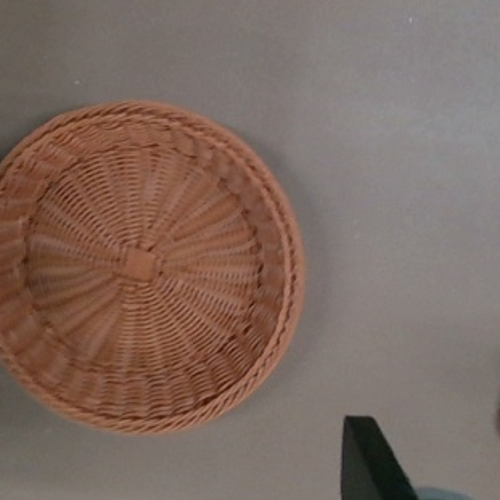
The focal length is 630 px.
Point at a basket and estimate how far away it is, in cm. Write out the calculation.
Location: (135, 262)
Opposite edges: (136, 102), (136, 433)
Apparent span = 433 - 102 = 331 px
Actual span ~ 29.1 cm
Distance = focal length * actual span / apparent span = 630 * 29.1 / 331 = 55.4 cm
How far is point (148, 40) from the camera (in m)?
0.556
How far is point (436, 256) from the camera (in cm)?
57.5
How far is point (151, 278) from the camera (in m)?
0.576
